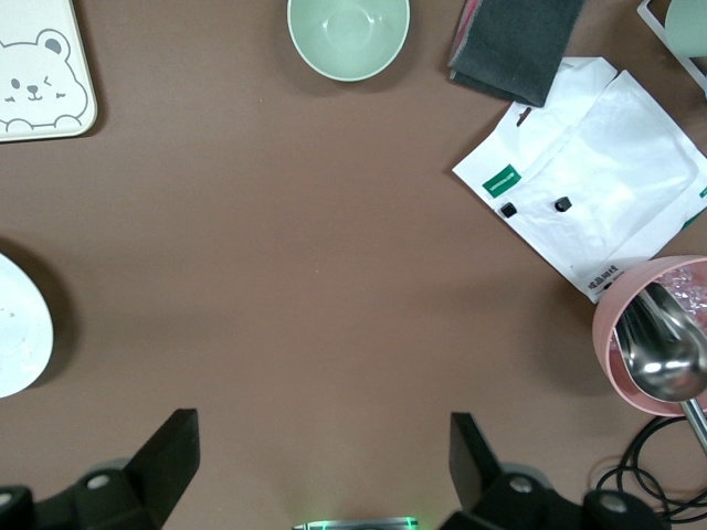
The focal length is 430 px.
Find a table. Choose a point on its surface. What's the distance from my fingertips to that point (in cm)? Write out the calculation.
Where the fingertips would meet: at (328, 422), depth: about 16.4 cm
Table: at (322, 465), depth: about 63.2 cm
Forward = object depth - fingertip depth = 63.2 - 16.4 = 46.8 cm
Right of the fingertips: about -4.0 cm
Down from the fingertips: about 23.5 cm
Distance = sqrt(forward^2 + right^2 + down^2) = sqrt(46.8^2 + (-4.0)^2 + 23.5^2) = 52.5 cm
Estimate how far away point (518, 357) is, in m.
0.585
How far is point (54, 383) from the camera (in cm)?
58.7
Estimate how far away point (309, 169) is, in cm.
50.9
